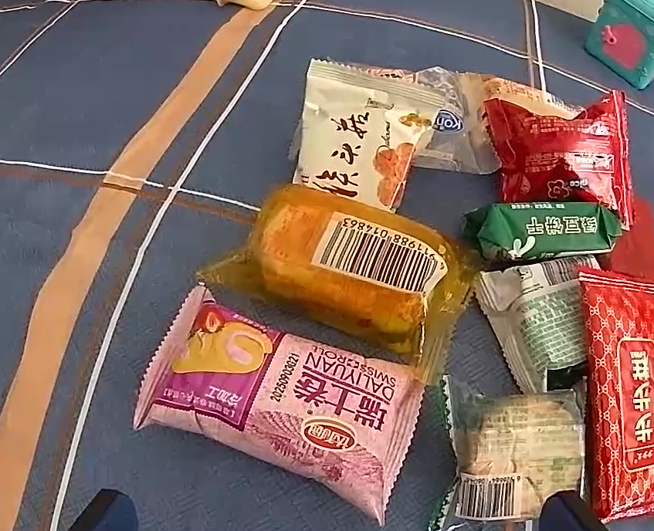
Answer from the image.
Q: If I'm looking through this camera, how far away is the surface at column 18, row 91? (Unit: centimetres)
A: 31.4 cm.
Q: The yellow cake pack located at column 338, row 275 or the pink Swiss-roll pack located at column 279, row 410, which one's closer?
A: The pink Swiss-roll pack.
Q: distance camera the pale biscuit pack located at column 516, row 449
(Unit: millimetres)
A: 158 mm.
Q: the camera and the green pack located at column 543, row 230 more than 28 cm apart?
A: No.
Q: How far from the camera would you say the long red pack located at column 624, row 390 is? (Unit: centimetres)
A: 17.1 cm.
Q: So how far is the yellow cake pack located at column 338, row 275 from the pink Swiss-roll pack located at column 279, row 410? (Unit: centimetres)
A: 5.4 cm.
